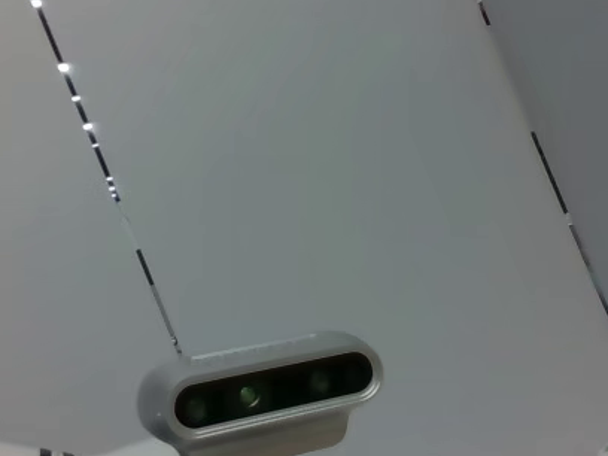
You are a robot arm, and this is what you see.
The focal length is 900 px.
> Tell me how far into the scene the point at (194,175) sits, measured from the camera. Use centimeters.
82.4 cm
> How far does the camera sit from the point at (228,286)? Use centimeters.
82.8 cm
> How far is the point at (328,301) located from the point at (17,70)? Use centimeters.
34.8 cm
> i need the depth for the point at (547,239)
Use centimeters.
88.0 cm
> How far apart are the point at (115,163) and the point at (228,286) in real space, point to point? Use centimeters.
15.2 cm
